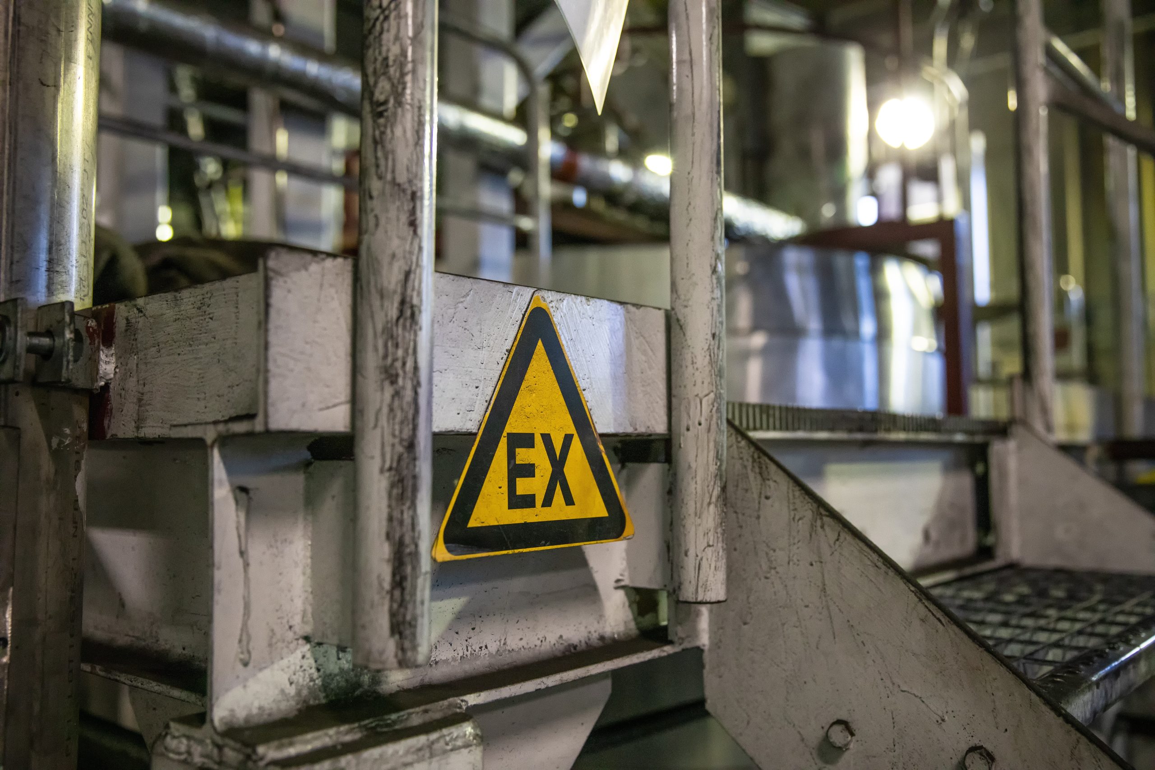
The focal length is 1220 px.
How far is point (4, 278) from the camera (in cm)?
96.5
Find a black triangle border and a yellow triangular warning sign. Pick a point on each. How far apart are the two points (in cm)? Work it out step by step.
Black triangle border: at (487, 448), depth ~ 95.0 cm
Yellow triangular warning sign: at (535, 459), depth ~ 98.0 cm
Difference across the image ~ 3.7 cm
Depth difference = 98.0 - 95.0 = 3.0 cm
Total distance = sqrt(difference across the image**2 + depth difference**2) = sqrt(3.7**2 + 3.0**2) = 4.8 cm
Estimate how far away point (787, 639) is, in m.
1.07
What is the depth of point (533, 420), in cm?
97.6
